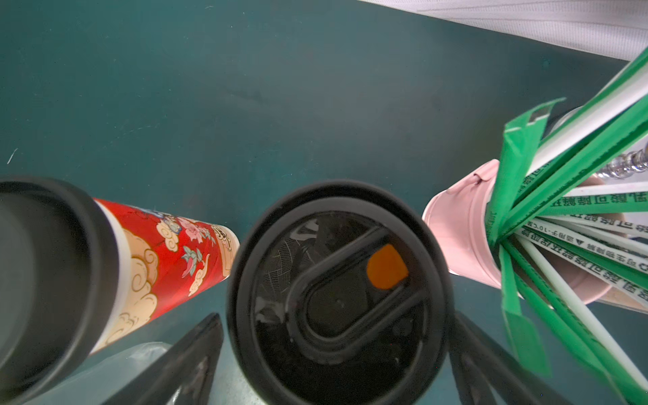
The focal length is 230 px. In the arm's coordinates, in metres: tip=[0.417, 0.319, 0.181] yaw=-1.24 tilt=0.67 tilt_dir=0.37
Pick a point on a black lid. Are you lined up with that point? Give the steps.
Black lid: pixel (59, 263)
Where the gripper would land, going straight down: (334, 278)
Offset right in the image ≈ -0.105 m
Offset up in the image ≈ 0.024 m
Image right, in the arm's axes = (cos(yaw), sin(yaw)) = (cos(-1.24), sin(-1.24)) = (0.325, -0.946)
Image up, in the arm's axes = (-sin(yaw), cos(yaw)) = (0.946, 0.325)
Move = offset right × image right + offset up × image up = -0.105 × (0.325, -0.946) + 0.024 × (0.946, 0.325) = (-0.011, 0.107) m
Goal = tip + move = (0.417, 0.319) + (-0.011, 0.107) = (0.406, 0.426) m
Length of the move = √((-0.011)² + 0.107²) = 0.108 m
Lined up (within 0.02 m)? 0.108 ≥ 0.02, so no
